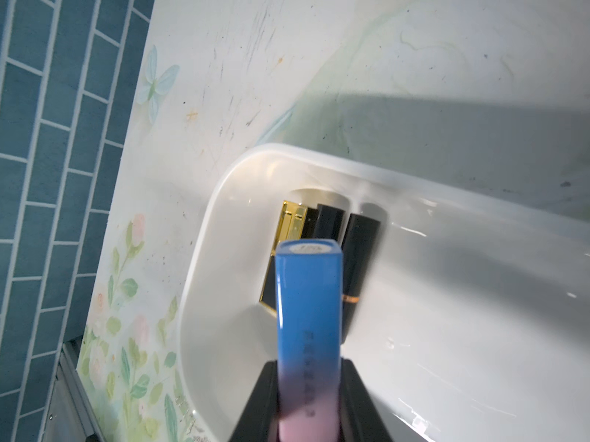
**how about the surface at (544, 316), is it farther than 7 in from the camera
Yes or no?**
No

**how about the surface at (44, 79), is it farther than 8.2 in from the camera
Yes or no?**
Yes

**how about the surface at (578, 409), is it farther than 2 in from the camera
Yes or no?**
Yes

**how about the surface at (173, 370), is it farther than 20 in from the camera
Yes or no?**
No

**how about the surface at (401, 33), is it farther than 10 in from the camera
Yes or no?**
No

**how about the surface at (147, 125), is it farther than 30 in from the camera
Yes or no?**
No

